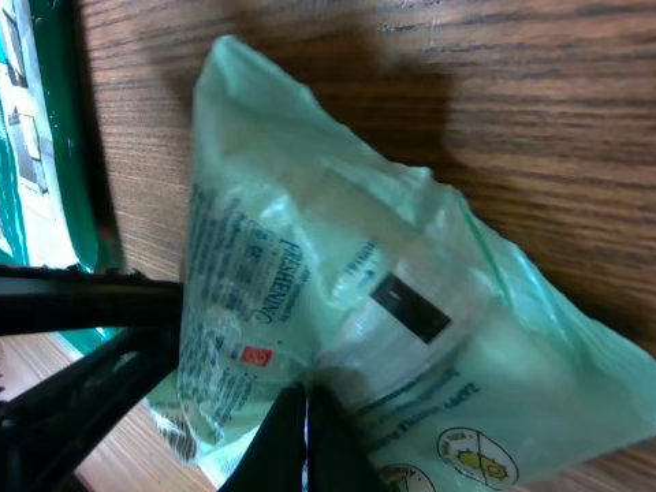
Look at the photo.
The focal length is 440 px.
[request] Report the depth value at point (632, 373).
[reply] 6.5 centimetres
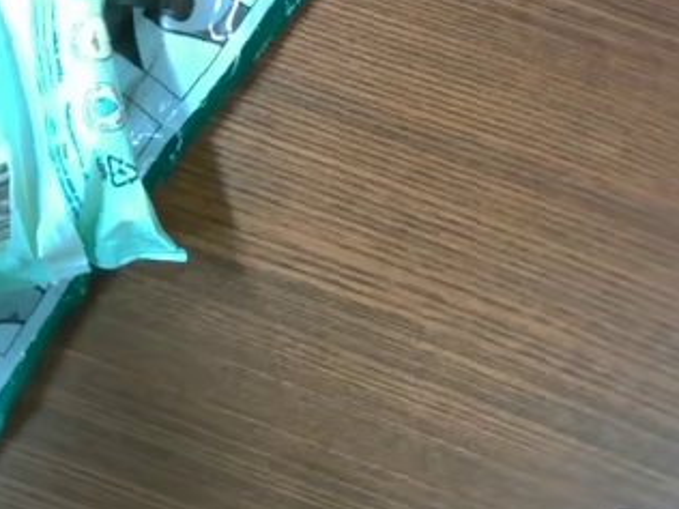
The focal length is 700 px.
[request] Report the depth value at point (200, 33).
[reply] 20.7 centimetres
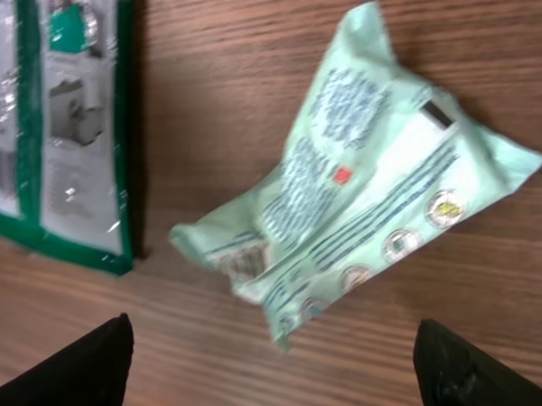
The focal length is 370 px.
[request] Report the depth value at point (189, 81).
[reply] 17.9 centimetres
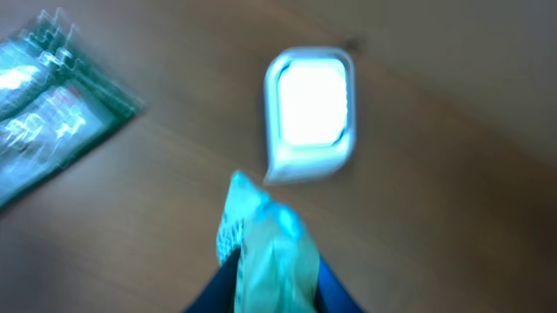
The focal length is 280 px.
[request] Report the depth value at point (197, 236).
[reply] 30.5 centimetres
